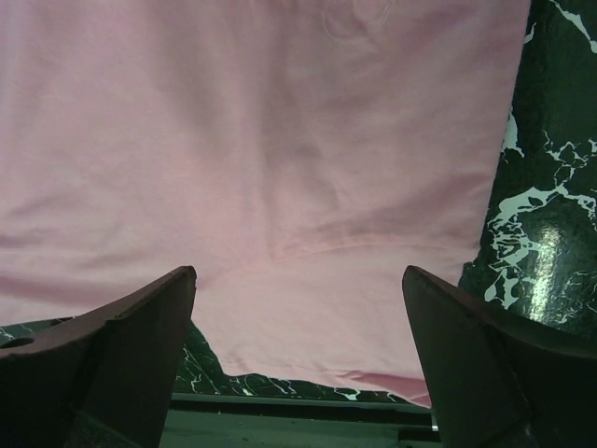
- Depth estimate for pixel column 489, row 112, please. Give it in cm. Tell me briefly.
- Looks like 15.7 centimeters.
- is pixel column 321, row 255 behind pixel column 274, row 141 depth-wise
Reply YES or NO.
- YES.
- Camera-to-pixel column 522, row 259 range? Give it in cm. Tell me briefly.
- Roughly 20.3 centimeters.
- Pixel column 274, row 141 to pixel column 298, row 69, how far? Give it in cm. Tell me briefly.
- About 3.7 centimeters apart.
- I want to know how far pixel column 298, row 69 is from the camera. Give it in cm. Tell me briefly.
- Estimated at 16.0 centimeters.
